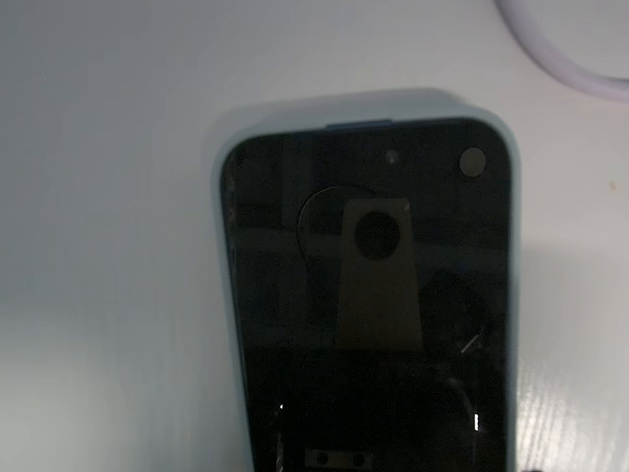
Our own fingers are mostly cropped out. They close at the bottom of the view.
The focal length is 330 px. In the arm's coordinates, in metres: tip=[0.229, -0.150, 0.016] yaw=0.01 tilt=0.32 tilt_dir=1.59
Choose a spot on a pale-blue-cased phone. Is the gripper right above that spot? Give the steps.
Pale-blue-cased phone: at (370, 384)
Spot straight below the gripper: (364, 469)
Gap right in the picture ≈ 0.002 m
Gap up in the picture ≈ 0.025 m
Picture right, in the arm's axes = (cos(yaw), sin(yaw)) = (cos(0.01), sin(0.01)) = (1.000, 0.010)
Picture up, in the arm's axes = (-sin(yaw), cos(yaw)) = (-0.010, 1.000)
Move = gap right · picture right + gap up · picture up = 0.002 · (1.000, 0.010) + 0.025 · (-0.010, 1.000) = (0.002, 0.025) m
Target = tip + move = (0.229, -0.150) + (0.002, 0.025) = (0.231, -0.125) m
Distance to move = √(0.002² + 0.025²) = 0.025 m
Lined up (within 0.02 m)? 0.025 ≥ 0.02, so no
